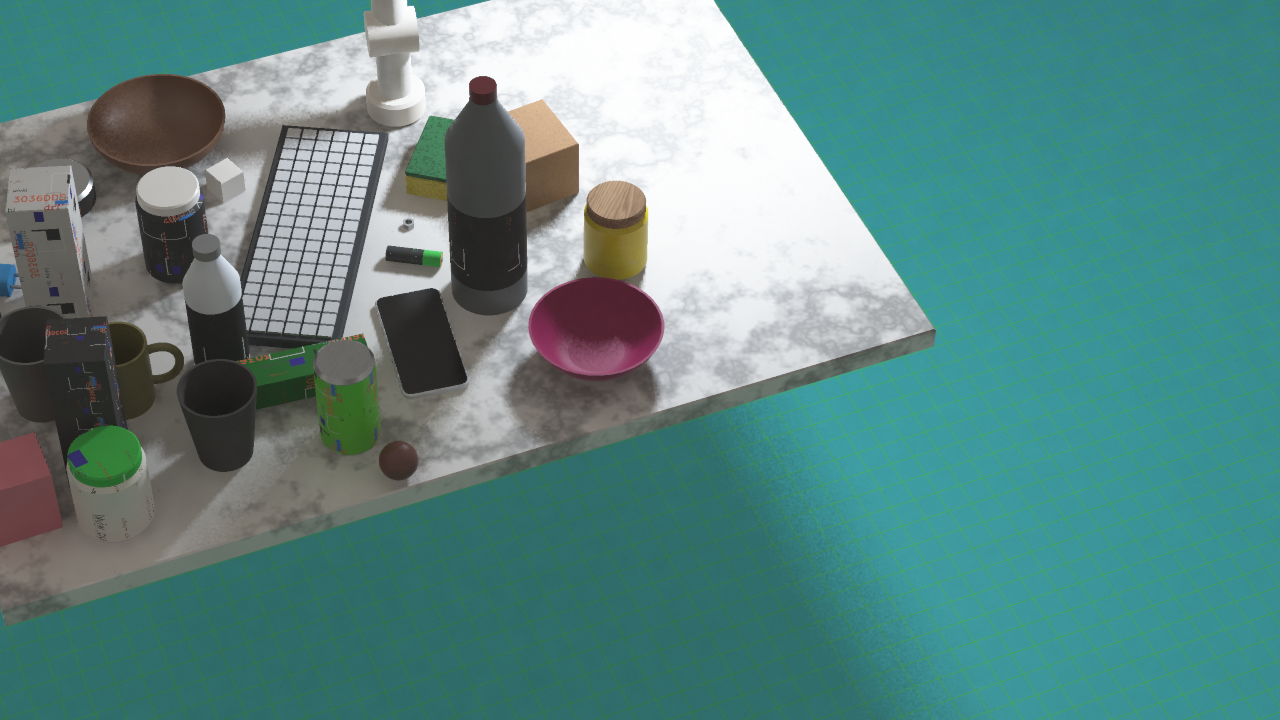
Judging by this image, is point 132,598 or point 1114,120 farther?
point 1114,120

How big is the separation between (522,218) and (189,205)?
14.86 inches

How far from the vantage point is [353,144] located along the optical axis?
3.266 meters

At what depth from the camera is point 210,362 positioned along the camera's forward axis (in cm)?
290.3

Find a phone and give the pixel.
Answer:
[421,343]

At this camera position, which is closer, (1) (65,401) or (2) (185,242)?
(1) (65,401)

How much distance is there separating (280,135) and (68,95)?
146.9cm

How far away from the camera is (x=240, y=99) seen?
10.971ft

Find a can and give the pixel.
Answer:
(347, 397)

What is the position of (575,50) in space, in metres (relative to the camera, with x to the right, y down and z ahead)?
(-0.082, -0.391, 3.418)

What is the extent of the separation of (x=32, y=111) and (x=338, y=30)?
0.551 m

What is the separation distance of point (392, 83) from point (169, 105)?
280 mm

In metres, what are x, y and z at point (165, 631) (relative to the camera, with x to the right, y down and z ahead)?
(-0.677, 0.387, 3.858)

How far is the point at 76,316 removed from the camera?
3051mm

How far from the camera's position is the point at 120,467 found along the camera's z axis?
279.7 cm

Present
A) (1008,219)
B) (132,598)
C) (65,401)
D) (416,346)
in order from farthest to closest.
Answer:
(1008,219) > (132,598) > (416,346) > (65,401)

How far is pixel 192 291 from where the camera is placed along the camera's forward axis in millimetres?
2921

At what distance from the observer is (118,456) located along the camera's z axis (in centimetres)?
280.7

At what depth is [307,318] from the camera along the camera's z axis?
3.067 m
